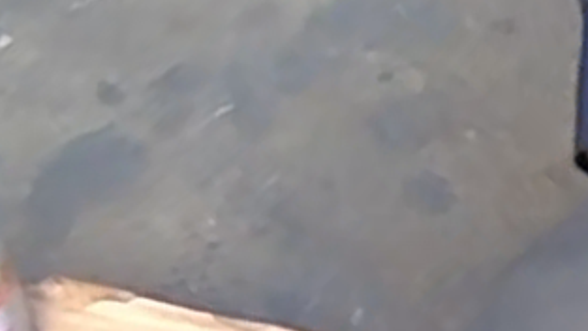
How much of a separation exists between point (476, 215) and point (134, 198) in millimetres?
157

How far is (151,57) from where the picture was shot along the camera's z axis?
0.663m

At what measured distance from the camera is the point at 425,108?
63.9 cm

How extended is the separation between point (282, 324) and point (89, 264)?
0.323 feet

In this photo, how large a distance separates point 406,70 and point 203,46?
102 mm

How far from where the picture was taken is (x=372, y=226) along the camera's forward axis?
0.598 m

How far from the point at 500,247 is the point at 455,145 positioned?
6.4 cm

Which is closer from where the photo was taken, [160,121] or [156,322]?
[156,322]

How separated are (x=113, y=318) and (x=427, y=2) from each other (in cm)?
24.0

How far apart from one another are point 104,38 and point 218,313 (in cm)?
18.3

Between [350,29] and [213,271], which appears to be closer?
[213,271]

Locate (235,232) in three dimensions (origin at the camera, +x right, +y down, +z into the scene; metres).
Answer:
(-0.027, 0.031, 0.602)

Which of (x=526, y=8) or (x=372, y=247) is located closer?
(x=372, y=247)

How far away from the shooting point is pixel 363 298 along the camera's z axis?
575mm

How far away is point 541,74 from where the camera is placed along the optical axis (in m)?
0.652

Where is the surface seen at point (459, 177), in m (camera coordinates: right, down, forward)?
(0.076, 0.006, 0.616)

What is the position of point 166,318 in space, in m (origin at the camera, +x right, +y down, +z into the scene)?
(-0.054, 0.065, 0.560)

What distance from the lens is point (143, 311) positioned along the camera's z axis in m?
0.562

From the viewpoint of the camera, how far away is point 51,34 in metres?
0.680

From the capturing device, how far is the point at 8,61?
26.40 inches

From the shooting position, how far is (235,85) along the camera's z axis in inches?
25.43
